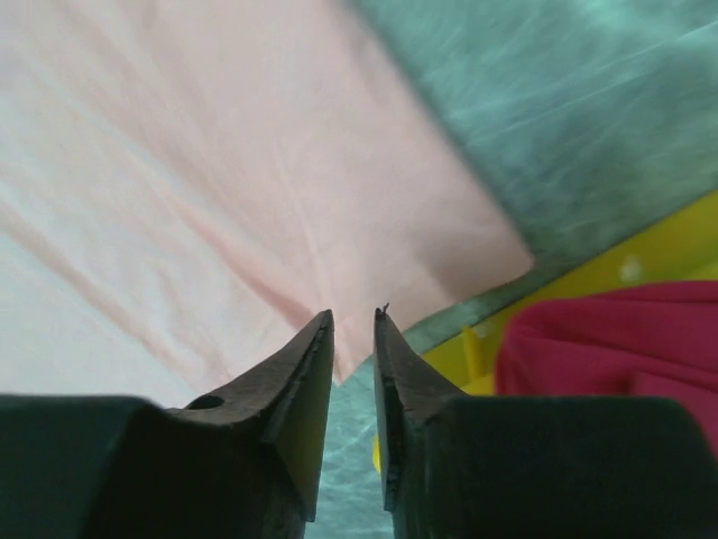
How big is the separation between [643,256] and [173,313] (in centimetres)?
23.2

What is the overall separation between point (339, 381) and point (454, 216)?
125mm

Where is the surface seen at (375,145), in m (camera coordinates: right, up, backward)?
(0.003, 0.051, -0.183)

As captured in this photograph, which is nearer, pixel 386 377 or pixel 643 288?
pixel 386 377

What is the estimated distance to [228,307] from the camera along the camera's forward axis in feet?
0.778

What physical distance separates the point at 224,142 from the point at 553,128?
0.135 m

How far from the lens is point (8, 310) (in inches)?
9.83

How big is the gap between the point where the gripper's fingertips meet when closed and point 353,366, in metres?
0.114

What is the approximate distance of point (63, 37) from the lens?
167mm

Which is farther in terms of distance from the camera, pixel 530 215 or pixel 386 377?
pixel 530 215

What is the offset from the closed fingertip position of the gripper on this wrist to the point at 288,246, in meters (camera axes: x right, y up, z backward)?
(-0.033, 0.029, -0.064)

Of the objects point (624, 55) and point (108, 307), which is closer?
point (624, 55)

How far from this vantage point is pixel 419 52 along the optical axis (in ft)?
0.533

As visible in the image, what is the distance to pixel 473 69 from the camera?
0.539 feet

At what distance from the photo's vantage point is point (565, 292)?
199mm

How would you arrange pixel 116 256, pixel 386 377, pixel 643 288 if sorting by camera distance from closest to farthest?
1. pixel 386 377
2. pixel 643 288
3. pixel 116 256

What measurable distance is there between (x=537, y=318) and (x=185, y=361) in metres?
0.205

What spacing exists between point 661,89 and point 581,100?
0.094 feet

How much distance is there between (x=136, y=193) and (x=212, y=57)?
0.075 m

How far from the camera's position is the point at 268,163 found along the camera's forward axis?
0.190 metres

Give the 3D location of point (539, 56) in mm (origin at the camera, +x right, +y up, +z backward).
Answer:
(63, 77, -160)

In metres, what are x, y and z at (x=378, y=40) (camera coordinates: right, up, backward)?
(0.004, 0.083, -0.161)

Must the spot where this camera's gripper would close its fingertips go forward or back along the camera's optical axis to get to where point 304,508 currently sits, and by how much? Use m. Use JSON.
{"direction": "back", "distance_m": 0.050}

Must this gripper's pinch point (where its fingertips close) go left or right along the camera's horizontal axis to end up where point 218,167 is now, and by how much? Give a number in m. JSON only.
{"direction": "left", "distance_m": 0.060}

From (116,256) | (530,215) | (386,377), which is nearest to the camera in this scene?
(386,377)

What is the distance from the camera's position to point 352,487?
0.329m

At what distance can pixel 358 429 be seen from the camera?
0.289 m
